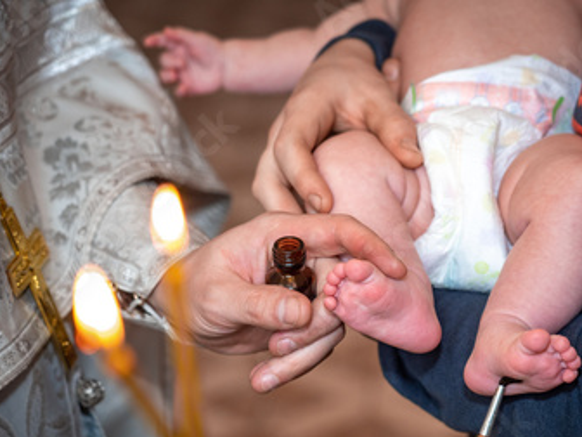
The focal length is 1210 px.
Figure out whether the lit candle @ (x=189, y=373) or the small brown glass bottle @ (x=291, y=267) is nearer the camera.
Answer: lit candle
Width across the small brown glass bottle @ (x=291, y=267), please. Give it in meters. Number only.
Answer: 0.028
